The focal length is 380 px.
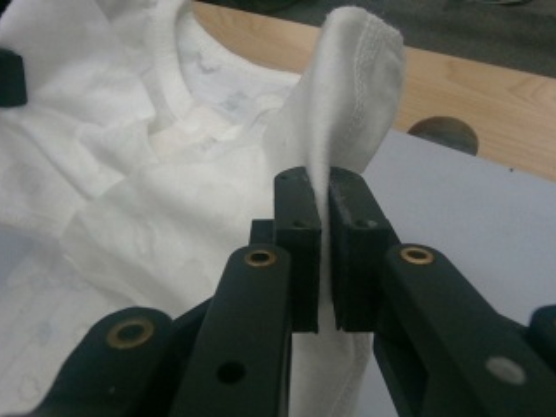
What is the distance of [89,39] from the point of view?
0.173 m

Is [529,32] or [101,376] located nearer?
[101,376]

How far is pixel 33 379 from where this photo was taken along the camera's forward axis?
225 millimetres

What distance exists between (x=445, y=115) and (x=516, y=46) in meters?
1.209

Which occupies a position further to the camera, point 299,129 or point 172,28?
point 172,28

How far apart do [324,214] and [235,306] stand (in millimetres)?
43

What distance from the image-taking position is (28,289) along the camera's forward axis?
0.871ft

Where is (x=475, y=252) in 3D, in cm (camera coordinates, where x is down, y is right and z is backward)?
(2.4, 10.7, -20.1)

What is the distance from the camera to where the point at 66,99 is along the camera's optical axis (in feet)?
0.589

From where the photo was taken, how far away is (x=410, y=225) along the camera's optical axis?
0.715 feet

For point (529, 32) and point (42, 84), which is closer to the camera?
point (42, 84)

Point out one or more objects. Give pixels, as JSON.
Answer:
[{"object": "white romper", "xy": [136, 200]}]

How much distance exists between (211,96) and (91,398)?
0.511ft

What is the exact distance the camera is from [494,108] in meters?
0.270

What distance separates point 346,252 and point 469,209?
165 mm

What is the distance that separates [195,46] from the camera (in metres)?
0.185

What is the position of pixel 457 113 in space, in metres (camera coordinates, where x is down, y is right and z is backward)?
(-0.070, 0.134, -0.276)

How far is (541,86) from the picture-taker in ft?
0.887
